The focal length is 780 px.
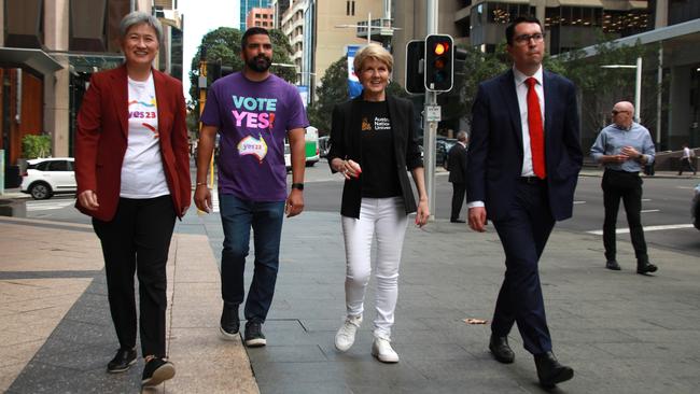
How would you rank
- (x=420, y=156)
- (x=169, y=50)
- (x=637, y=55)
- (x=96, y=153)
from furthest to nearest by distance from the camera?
(x=169, y=50)
(x=637, y=55)
(x=420, y=156)
(x=96, y=153)

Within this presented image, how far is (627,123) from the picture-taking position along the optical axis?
8352 millimetres

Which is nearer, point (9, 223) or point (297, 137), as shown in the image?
point (297, 137)

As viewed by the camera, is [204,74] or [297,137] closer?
[297,137]

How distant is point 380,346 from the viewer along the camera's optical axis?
4.53 meters

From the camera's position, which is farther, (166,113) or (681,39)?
(681,39)

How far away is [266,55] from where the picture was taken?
4680 mm

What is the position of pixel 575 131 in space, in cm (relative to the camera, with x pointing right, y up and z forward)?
(126, 36, 433)

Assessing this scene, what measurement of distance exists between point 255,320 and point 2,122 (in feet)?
89.9

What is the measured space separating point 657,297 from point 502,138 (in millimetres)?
3395

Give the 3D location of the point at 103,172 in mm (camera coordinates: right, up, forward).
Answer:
(-1248, 123, 3934)

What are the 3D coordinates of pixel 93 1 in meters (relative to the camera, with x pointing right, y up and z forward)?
(-11.21, 8.53, 33.88)

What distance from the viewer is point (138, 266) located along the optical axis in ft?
13.2

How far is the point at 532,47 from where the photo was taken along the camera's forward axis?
4.23 metres

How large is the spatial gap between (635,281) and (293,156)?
4.54 metres

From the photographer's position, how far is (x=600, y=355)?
4.73 meters

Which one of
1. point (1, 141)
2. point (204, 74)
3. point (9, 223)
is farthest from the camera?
point (1, 141)

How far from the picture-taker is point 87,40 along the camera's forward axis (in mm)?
33625

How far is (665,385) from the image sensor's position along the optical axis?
414 cm

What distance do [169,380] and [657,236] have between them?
36.9 ft

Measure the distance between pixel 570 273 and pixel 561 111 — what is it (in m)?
4.37

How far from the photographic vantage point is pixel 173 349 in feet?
15.1

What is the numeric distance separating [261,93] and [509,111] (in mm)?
1500
